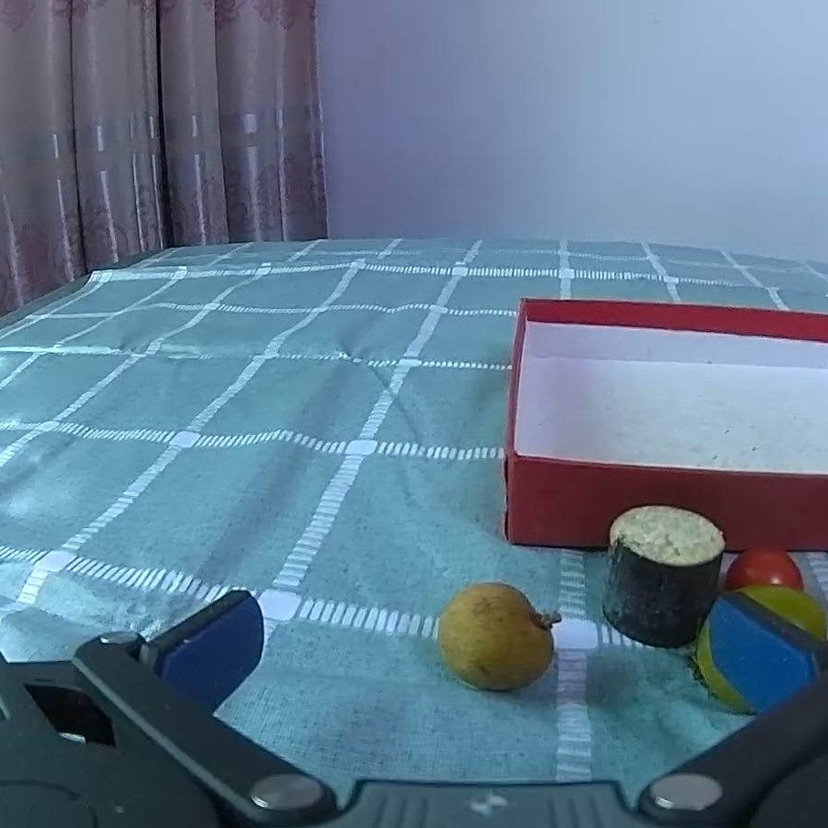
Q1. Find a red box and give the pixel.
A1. (810, 507)

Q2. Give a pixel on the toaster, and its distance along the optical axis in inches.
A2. I can't tell, because I don't see any toaster.

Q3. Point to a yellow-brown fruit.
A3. (496, 635)

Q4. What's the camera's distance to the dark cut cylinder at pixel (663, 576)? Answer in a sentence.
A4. The camera sees the dark cut cylinder at pixel (663, 576) at a depth of 7 inches.

